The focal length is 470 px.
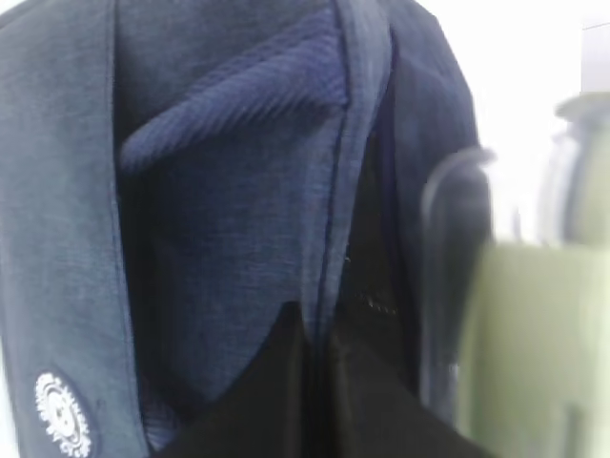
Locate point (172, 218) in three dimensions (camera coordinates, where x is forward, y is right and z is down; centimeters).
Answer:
(11.9, -3.3, 0.1)

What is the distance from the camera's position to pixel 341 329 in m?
0.099

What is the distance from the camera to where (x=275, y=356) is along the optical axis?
0.293 ft

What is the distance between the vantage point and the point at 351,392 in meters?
0.078

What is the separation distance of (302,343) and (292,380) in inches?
0.59

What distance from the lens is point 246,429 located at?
0.067 meters

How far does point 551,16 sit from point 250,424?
69.6 centimetres

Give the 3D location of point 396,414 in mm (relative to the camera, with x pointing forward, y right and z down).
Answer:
(72, 14, 30)

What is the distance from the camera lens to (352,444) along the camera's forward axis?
0.064 m

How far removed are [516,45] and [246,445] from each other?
58.9cm

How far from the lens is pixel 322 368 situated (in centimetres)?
10.0

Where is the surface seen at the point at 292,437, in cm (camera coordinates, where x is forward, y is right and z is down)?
(6.7, -0.2, 3.1)

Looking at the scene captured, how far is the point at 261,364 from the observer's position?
0.087m

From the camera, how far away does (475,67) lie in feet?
1.591

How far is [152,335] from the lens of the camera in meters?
0.128

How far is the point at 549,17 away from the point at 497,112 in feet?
0.646
